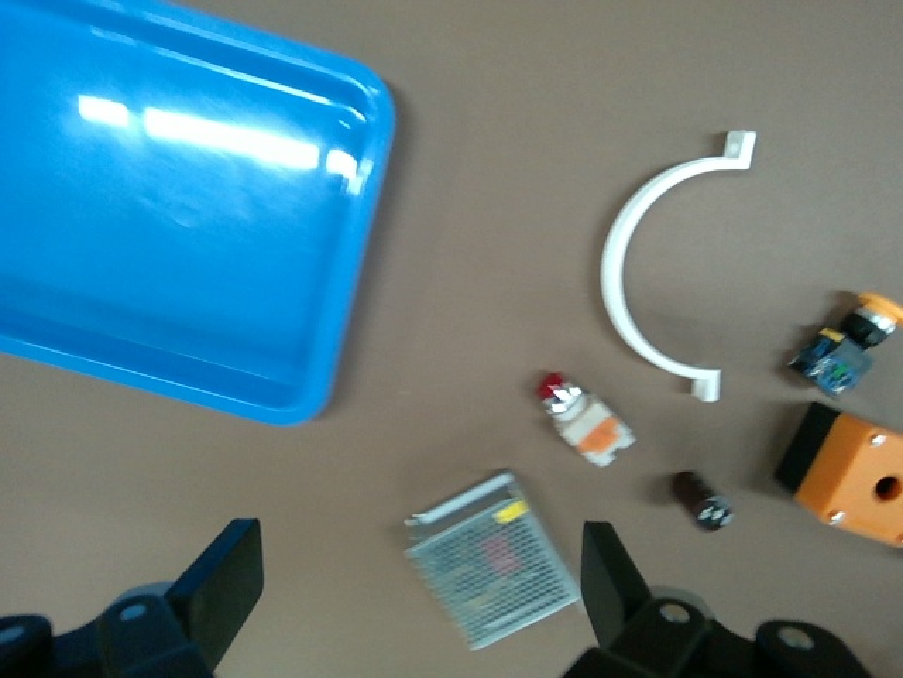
<question>If the robot picked up the small black cylindrical capacitor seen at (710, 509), would it need to carry it left or right to reach the blue tray seen at (192, 168)?</question>
<answer>left</answer>
<question>Which way must the perforated metal box seen at (484, 554) move to reach the blue tray seen at (192, 168), left or right?</question>
<answer>left</answer>
<question>Moving forward 20 inches, would the gripper's fingertips go farther than the small black cylindrical capacitor? Reply YES or NO.</question>
<answer>YES</answer>
<question>Toward the small black cylindrical capacitor in the image: is the blue tray seen at (192, 168) moved up or down?</question>
<answer>down</answer>
<question>To head to the blue tray seen at (192, 168), should the perforated metal box seen at (484, 554) move down or up in the image?</question>
<answer>up</answer>
